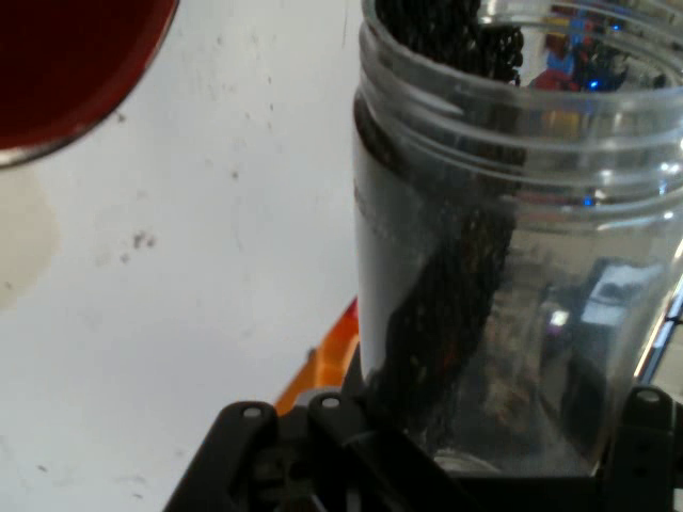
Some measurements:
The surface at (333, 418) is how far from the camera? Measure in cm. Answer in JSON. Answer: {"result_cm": 12.4}
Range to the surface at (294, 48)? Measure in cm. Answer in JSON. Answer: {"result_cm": 42.6}
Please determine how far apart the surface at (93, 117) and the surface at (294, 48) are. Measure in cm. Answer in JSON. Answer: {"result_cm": 26.3}
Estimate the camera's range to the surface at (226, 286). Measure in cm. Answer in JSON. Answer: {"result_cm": 41.9}
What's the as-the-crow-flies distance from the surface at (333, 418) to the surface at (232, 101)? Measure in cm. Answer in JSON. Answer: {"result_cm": 28.1}
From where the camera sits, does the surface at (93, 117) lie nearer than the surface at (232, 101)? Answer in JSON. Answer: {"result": true}
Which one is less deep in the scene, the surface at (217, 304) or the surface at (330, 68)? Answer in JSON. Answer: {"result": "surface at (217, 304)"}
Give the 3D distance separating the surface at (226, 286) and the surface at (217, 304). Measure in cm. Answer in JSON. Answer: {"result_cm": 1.4}
